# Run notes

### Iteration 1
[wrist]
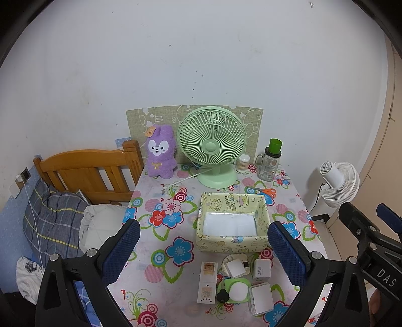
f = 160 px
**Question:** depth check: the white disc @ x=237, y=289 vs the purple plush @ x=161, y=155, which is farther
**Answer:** the purple plush

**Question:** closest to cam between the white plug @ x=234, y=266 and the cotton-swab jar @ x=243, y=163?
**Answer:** the white plug


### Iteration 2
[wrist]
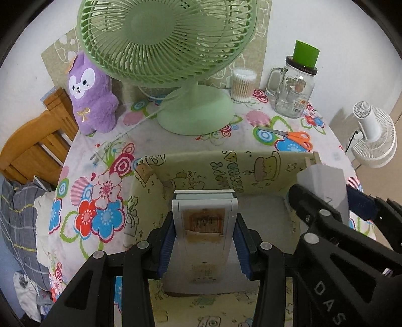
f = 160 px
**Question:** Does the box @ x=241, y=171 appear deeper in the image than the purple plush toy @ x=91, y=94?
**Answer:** no

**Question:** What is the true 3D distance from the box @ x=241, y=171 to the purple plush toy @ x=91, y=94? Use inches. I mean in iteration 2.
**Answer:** 13.1 inches


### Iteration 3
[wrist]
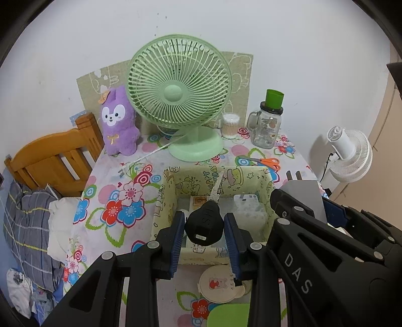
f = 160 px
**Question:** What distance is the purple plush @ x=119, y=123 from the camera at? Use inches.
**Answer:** 15.5 inches

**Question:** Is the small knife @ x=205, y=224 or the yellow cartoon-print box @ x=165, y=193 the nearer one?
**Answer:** the small knife

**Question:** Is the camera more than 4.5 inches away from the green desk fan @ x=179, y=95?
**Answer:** yes

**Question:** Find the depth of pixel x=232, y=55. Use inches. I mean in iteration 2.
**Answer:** 5.8 inches

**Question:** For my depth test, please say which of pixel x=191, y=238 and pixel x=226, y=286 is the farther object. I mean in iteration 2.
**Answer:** pixel x=226, y=286


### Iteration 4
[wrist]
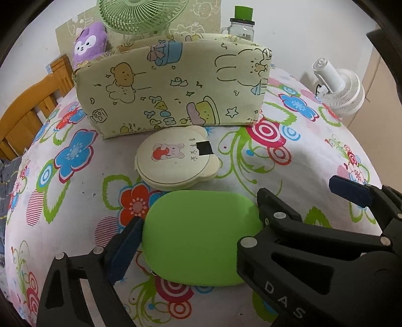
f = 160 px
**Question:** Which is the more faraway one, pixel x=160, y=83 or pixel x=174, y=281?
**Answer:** pixel x=160, y=83

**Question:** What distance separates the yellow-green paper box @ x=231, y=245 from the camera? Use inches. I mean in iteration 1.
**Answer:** 14.5 inches

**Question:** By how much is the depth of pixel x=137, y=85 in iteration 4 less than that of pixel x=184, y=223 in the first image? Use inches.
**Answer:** 15.1 inches

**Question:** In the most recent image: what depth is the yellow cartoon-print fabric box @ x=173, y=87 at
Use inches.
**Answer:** 4.8 inches

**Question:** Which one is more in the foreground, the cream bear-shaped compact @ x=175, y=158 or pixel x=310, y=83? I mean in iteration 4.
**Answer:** the cream bear-shaped compact @ x=175, y=158

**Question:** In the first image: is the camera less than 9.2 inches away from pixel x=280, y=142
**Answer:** no

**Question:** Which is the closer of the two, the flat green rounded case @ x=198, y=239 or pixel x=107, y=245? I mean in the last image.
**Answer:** pixel x=107, y=245

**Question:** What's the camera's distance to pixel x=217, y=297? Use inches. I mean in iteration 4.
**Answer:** 3.4 inches

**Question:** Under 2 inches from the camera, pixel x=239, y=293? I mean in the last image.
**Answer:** no

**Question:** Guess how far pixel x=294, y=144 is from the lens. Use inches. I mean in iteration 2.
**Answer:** 10.7 inches

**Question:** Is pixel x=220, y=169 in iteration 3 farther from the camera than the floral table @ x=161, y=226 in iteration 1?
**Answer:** no

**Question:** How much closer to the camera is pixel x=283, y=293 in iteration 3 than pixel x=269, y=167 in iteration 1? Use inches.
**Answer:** 16.2 inches

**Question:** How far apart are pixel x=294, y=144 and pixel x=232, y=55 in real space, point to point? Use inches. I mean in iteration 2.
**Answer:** 8.3 inches

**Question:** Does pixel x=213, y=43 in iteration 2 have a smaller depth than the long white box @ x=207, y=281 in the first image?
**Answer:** yes

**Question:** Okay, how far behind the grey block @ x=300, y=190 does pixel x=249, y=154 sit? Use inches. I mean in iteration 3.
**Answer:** 13.5 inches

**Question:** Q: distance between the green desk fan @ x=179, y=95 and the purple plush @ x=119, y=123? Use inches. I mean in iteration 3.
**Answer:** 9.8 inches

